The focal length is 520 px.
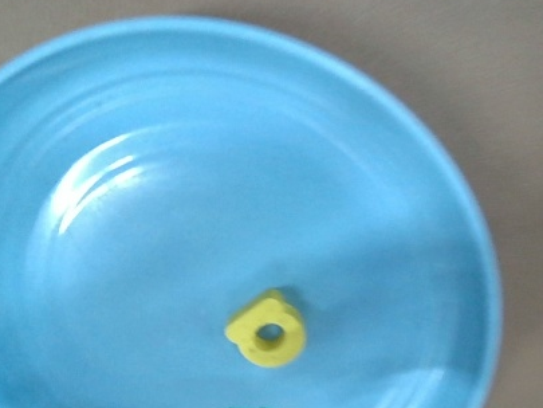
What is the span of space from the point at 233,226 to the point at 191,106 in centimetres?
4.2

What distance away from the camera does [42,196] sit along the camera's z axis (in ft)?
0.585

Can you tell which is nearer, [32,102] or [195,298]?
[32,102]

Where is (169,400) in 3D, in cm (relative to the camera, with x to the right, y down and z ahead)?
(-4.0, 7.8, 19.9)

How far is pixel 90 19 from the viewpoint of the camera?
0.168 meters

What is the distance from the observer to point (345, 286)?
0.592ft

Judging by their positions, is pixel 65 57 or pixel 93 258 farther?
pixel 93 258

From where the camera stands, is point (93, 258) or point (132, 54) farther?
point (93, 258)

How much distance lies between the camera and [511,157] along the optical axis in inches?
6.68

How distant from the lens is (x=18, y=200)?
17.7cm

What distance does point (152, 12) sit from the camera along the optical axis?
6.54 inches

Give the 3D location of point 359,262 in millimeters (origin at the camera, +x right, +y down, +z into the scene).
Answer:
(30, 20, 178)

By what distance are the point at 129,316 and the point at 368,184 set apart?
99 mm

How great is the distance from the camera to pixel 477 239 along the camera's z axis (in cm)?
15.4

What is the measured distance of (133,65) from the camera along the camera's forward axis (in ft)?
0.517

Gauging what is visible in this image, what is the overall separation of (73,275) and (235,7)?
4.25 inches

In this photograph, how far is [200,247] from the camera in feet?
0.594

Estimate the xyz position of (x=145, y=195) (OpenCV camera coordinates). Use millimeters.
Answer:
(-43, -3, 177)

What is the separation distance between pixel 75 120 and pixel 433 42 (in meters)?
0.115

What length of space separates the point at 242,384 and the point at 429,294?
7.8cm

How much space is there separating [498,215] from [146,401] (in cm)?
14.8
